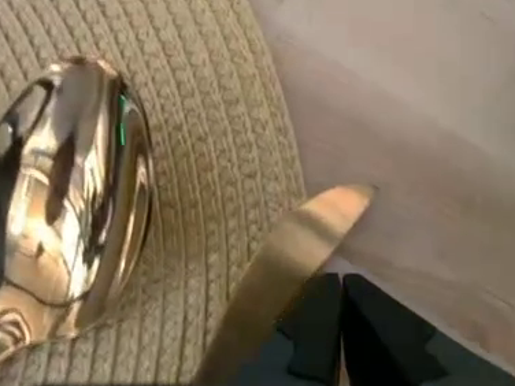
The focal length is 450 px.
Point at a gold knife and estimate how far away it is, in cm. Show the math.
Position in the image: (303, 244)
Endpoints: (196, 373), (346, 185)
Size in the image = sqrt((346 - 196)**2 + (373 - 185)**2) = 241 px
Actual size ~ 5.2 cm
Distance from the camera = focal length * actual size / size in the image = 450 * 5.2 / 241 = 9.7 cm
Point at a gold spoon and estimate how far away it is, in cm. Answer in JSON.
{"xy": [65, 204], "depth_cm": 8.3}
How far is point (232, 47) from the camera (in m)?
0.108
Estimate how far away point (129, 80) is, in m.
0.105
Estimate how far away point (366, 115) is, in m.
0.108
